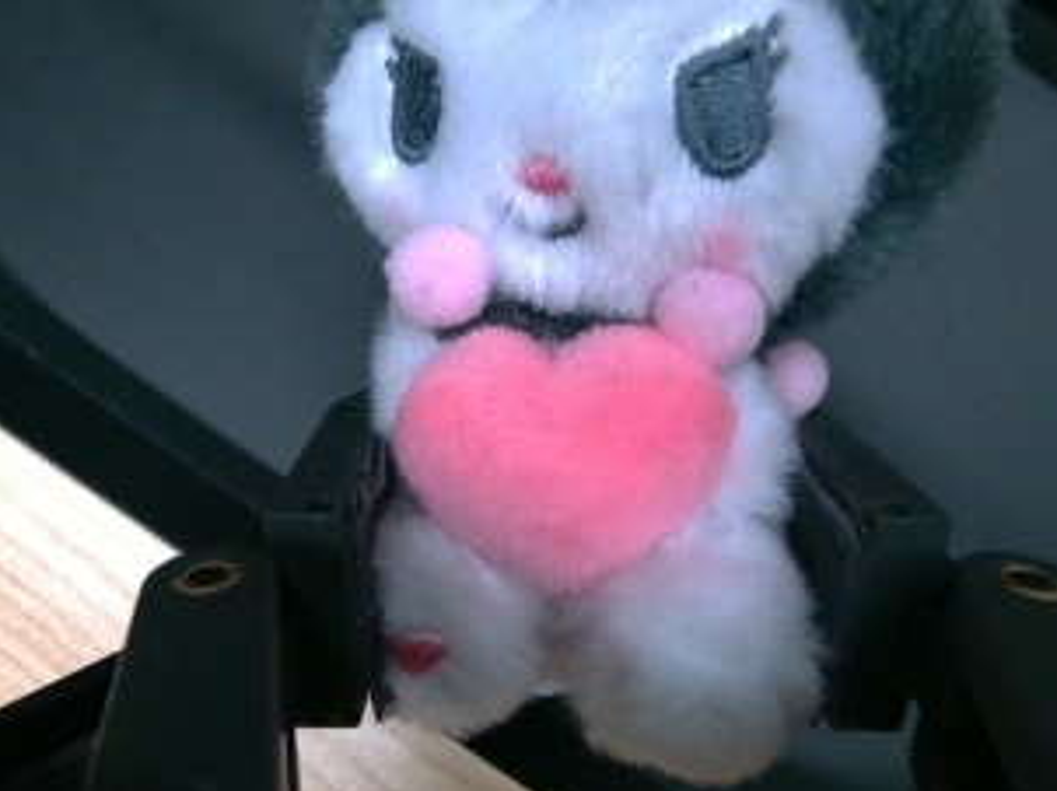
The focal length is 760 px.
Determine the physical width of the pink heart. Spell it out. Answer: One inch
